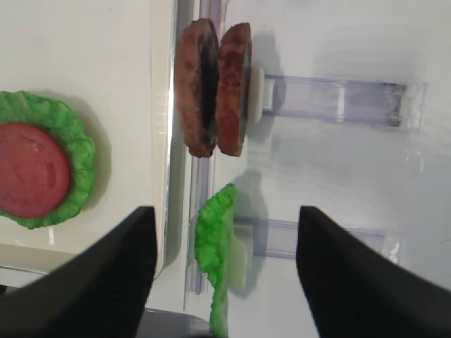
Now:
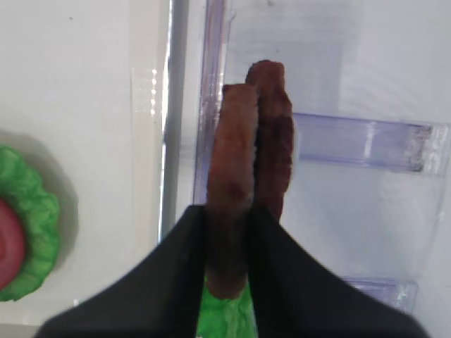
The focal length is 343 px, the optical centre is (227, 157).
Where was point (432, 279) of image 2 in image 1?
[421, 234]
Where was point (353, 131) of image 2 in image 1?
[332, 91]
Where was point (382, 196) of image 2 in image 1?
[364, 150]
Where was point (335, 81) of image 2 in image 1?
[313, 48]
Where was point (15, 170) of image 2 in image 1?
[65, 119]
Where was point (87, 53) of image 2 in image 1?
[119, 33]
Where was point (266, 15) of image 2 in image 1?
out of view
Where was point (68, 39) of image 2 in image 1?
[106, 24]
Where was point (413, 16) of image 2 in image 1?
out of view
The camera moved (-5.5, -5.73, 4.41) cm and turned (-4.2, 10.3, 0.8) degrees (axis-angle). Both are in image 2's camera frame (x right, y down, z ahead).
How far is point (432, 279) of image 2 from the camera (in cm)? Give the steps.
Same point in image 1: (421, 234)
Lens distortion: small
Corrected for the turn = (421, 234) rotated by (4.2, -10.3, -0.8) degrees = (345, 201)
Parallax in x = 345 - 432 = -87 px
Pixels from centre = 345 - 227 = 118 px
Depth = (focal length * move right - pixels from centre * move ahead) / parallax = (343 * (-5.5) - 118 * 4.41) / (-87) = (-1886.5 - 520.38) / (-87) = -2406.88 / (-87) = 27.7 cm
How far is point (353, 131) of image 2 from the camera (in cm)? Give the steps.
Same point in image 1: (332, 91)
Lens distortion: small
Corrected for the turn = (332, 91) rotated by (4.2, -10.3, -0.8) degrees = (267, 66)
Parallax in x = 267 - 353 = -86 px
Pixels from centre = 267 - 227 = 40 px
Depth = (focal length * move right - pixels from centre * move ahead) / parallax = (343 * (-5.5) - 40 * 4.41) / (-86) = (-1886.5 - 176.4) / (-86) = -2062.9 / (-86) = 24.0 cm
